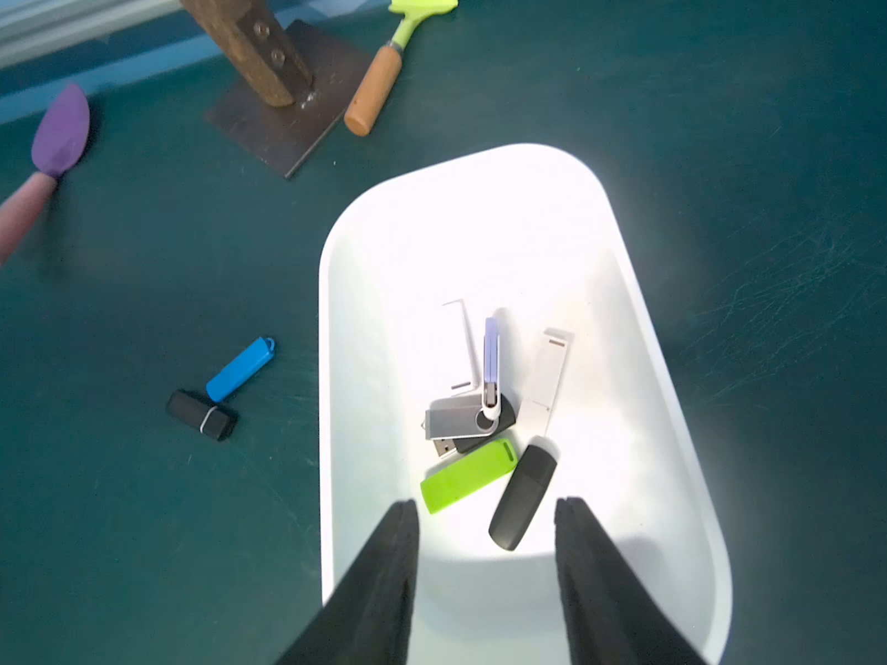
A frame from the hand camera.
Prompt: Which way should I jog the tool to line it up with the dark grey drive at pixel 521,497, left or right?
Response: Right

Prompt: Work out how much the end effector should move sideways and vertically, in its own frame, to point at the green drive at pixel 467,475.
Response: 0.6 cm to the left / 9.1 cm down

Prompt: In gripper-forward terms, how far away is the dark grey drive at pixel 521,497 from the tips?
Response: 8.9 cm

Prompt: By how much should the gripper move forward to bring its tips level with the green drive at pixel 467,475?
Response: 10.0 cm

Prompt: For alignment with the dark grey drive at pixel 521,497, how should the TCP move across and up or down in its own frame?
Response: 2.6 cm to the right / 9.4 cm down

